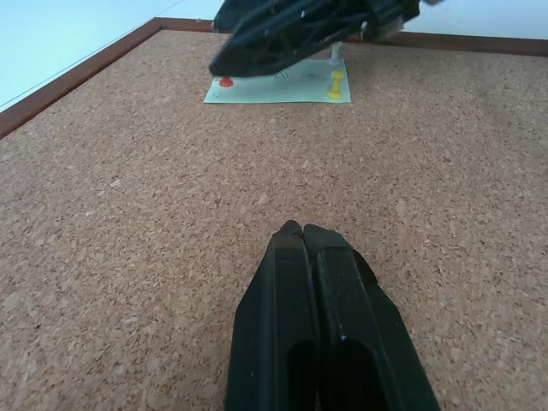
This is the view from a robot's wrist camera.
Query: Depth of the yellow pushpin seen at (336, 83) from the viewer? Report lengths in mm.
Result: ~182 millimeters
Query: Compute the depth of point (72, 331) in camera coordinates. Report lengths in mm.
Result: ~94 millimeters
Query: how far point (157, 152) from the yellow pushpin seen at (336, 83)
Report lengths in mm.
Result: ~101 millimeters
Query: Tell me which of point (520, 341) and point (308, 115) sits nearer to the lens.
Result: point (520, 341)
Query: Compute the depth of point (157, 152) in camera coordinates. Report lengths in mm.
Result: ~148 millimeters
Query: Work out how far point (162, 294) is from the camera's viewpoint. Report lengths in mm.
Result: ~100 millimeters
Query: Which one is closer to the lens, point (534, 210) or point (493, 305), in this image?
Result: point (493, 305)
